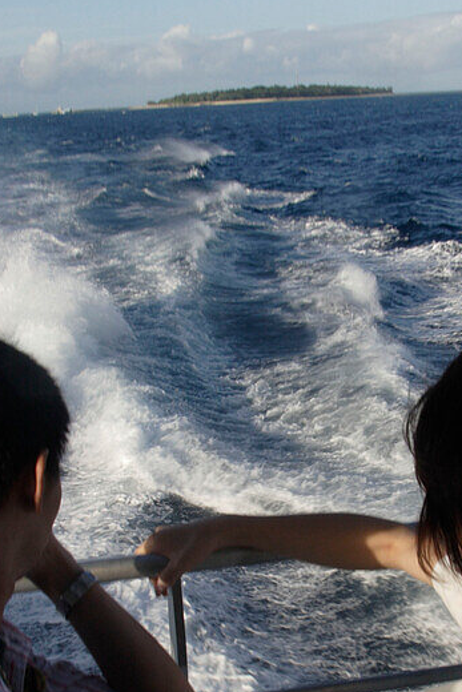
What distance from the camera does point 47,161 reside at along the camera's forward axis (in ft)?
88.5

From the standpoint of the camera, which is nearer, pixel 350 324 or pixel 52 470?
pixel 52 470

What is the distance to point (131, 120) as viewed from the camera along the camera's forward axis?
83195 millimetres

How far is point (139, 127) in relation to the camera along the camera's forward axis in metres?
60.0

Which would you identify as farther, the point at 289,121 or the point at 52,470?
the point at 289,121

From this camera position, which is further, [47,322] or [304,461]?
[47,322]

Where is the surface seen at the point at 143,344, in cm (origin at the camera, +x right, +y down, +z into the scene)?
(-86, -1, 1095)

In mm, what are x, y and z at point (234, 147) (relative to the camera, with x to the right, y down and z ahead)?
(180, -6804, 39062)

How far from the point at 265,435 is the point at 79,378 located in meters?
2.07

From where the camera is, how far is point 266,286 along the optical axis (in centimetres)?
1362

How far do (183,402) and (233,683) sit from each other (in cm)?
485

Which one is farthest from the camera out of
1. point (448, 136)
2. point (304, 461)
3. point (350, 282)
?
point (448, 136)

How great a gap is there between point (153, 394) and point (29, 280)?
11.2 ft

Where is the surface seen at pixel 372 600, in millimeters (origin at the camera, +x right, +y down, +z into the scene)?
(685, 1238, 5190)

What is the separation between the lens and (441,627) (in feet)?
16.3

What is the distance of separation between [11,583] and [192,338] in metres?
10.1

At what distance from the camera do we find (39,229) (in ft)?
53.2

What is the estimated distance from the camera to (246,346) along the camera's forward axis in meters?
11.1

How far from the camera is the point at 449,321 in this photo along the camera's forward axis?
39.7 feet

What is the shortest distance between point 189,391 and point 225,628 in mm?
4764

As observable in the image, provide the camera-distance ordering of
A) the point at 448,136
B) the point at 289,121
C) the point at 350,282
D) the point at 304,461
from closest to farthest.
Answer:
the point at 304,461 → the point at 350,282 → the point at 448,136 → the point at 289,121

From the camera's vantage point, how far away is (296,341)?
1118 cm

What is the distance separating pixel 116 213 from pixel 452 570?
55.5ft
